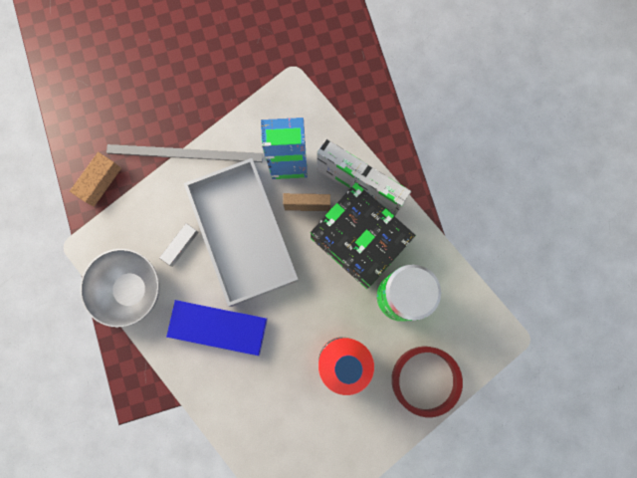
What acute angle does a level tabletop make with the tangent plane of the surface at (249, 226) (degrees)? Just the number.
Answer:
0
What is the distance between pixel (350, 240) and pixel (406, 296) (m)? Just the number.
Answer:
0.114
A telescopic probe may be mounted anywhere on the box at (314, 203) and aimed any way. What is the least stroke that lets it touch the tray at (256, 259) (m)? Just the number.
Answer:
0.017
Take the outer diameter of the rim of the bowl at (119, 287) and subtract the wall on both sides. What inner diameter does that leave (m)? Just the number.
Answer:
0.100
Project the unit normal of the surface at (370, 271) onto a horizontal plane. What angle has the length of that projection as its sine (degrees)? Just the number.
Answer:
0
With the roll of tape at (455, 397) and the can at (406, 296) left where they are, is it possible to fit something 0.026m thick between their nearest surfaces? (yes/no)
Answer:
Yes
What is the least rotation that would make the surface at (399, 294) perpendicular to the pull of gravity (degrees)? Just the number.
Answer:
0
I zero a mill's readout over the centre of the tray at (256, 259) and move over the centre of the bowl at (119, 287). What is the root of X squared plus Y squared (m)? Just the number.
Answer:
0.174
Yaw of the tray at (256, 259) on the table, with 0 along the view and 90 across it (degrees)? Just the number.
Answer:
21
